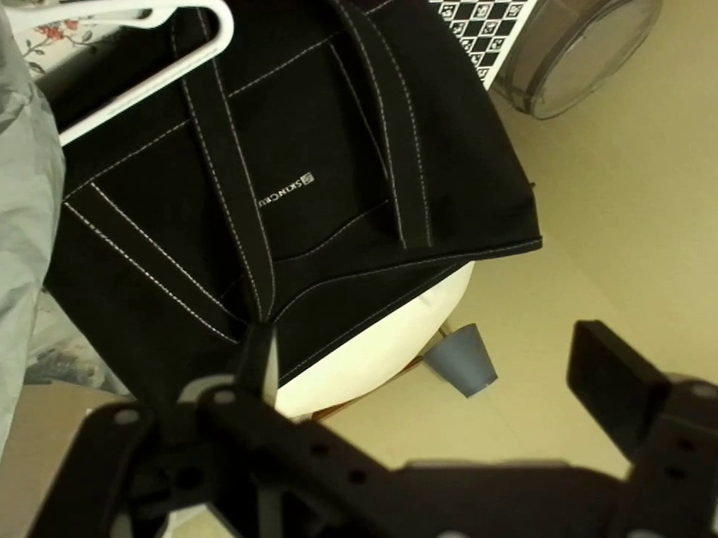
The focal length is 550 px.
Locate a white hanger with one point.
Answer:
(141, 90)

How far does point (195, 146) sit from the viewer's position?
44.4cm

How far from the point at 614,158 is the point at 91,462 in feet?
6.690

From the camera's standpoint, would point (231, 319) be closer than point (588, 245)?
Yes

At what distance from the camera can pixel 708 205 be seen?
1.694m

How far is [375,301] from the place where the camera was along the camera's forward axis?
2.222 feet

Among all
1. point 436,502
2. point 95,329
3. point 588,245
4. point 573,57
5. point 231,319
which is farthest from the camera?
point 588,245

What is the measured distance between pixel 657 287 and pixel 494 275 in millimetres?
701

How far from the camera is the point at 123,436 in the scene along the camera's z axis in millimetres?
97

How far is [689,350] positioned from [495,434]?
3.434 ft

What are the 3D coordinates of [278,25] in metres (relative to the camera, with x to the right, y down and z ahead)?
(-0.061, -0.186, 0.416)

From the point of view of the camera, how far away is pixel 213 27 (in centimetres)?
39.9

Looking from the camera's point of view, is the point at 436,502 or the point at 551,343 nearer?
the point at 436,502

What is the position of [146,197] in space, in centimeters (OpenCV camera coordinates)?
(-18.3, -6.1, 46.1)

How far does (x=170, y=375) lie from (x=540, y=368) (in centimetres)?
203.1

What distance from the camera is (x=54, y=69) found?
414 mm

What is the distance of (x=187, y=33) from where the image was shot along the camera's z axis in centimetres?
39.3

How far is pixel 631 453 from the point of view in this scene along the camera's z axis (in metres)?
0.136
